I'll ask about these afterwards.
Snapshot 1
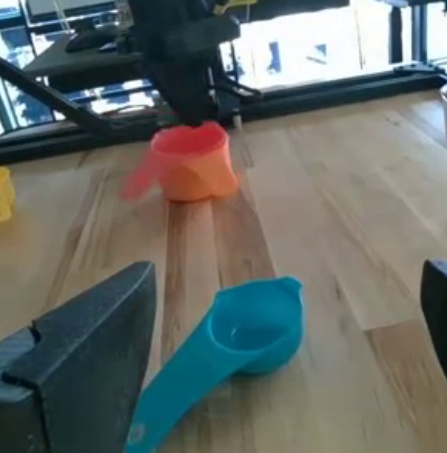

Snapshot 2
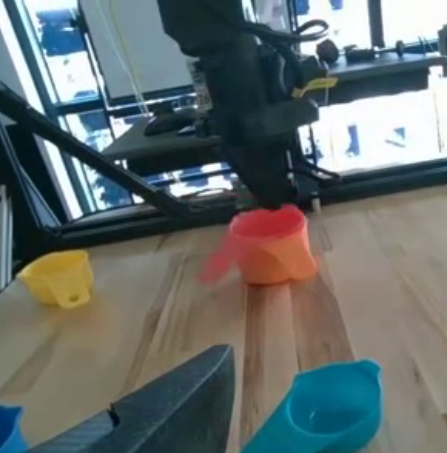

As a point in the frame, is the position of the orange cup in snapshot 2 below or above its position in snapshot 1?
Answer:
Below
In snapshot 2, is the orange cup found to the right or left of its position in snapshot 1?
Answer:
Right
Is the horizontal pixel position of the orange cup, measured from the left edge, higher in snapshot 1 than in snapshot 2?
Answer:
No
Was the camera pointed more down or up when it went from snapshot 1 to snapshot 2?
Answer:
Up
